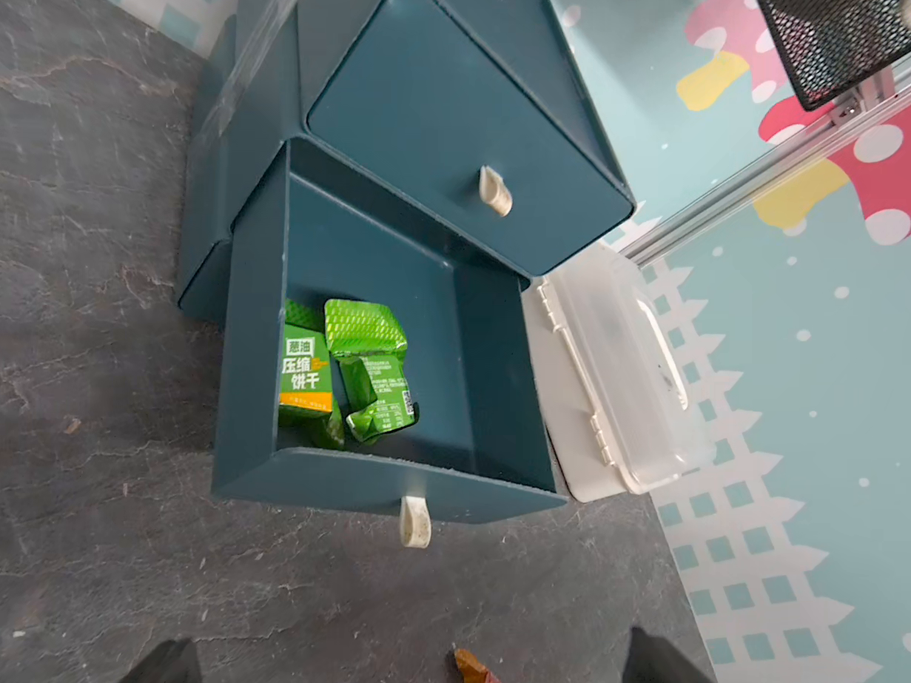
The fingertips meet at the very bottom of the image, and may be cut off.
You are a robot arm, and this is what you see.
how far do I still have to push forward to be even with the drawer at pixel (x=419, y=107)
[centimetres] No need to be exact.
Roughly 18 centimetres.

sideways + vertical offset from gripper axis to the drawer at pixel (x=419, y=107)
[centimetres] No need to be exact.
The sideways and vertical offset from the gripper's axis to the drawer at pixel (x=419, y=107) is 1 centimetre right and 9 centimetres up.

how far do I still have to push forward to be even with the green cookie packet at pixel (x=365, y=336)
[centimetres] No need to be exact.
Roughly 20 centimetres.

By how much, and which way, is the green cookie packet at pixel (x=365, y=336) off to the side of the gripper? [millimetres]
Roughly 22 millimetres left for the green cookie packet at pixel (x=365, y=336).

